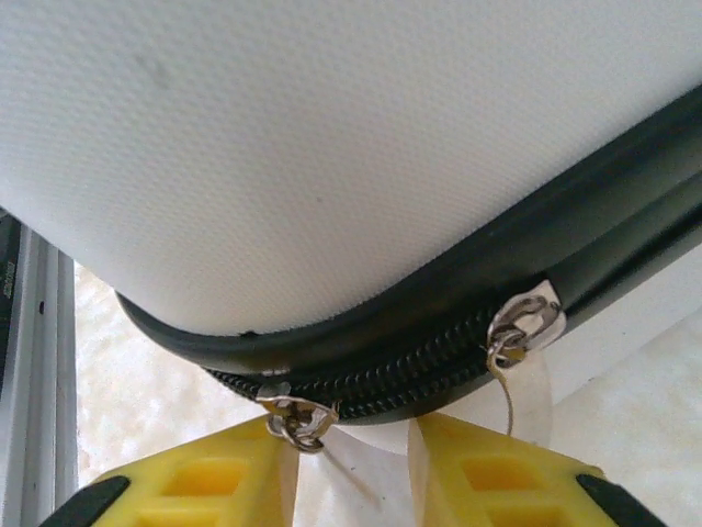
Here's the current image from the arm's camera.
Camera-to-spot at x=364, y=382 range, in cm? Round it. Digits only.
7
The spot at x=555, y=74 and the spot at x=364, y=382: distance, in cm? Round it. Digits only.
5
Say which is nearer to the lens: the spot at x=33, y=371 or the spot at x=603, y=483.
spot at x=603, y=483
Next, the distance between the spot at x=12, y=237 and the spot at x=33, y=371. In cm, please. Round it. Digits only.
17
Is the spot at x=14, y=345 in front of the spot at x=694, y=205, as seen from the camera?
nope
